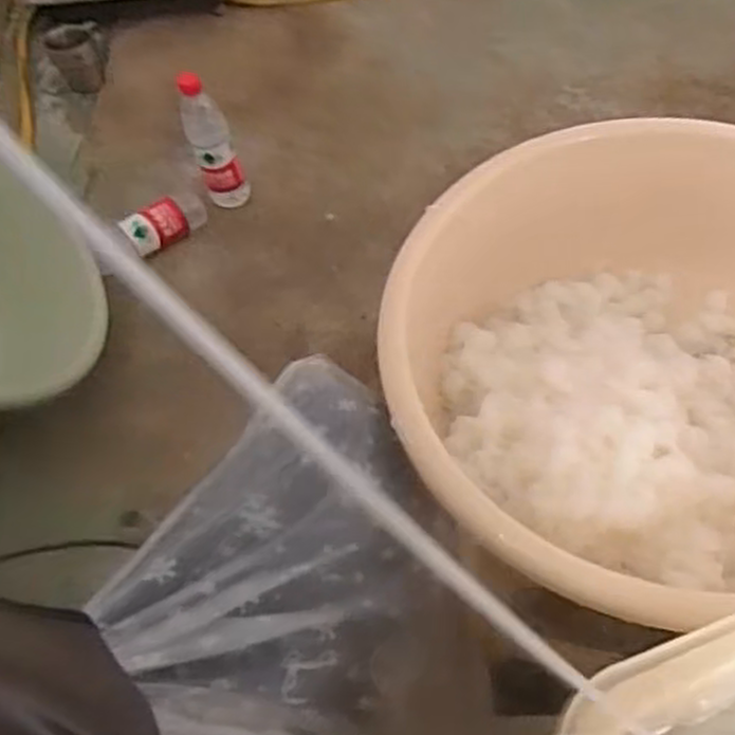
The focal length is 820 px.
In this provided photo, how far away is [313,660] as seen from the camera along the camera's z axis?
1.762 ft

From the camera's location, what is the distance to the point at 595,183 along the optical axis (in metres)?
0.76

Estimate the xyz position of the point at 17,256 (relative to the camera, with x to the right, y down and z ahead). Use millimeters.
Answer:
(-449, -149, 1194)

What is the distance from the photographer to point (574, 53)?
1.51m

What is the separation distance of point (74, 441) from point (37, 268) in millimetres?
264

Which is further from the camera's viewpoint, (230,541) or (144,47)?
(144,47)

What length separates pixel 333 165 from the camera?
1.41 meters

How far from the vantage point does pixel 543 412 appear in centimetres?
61.5

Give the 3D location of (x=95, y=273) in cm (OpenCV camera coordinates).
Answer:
(-35.6, -13.0, 120.7)

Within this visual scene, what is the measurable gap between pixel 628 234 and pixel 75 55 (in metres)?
1.21

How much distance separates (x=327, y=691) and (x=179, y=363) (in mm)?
775

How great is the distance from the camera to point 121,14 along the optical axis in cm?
174.8

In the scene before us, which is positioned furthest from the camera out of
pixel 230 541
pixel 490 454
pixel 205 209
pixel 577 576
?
pixel 205 209

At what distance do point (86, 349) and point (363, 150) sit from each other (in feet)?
1.80

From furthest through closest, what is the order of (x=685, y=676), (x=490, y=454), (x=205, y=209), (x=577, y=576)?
1. (x=205, y=209)
2. (x=490, y=454)
3. (x=577, y=576)
4. (x=685, y=676)

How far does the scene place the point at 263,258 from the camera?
4.283ft

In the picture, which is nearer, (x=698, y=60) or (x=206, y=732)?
(x=206, y=732)

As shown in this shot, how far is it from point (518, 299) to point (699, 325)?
18.2cm

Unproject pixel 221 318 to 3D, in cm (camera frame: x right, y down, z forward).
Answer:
(-20.3, -7.4, 127.5)

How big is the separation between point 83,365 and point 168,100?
0.69 metres

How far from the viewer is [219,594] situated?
53.8cm

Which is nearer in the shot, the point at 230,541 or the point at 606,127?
the point at 230,541

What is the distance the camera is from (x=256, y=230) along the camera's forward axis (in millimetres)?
1335
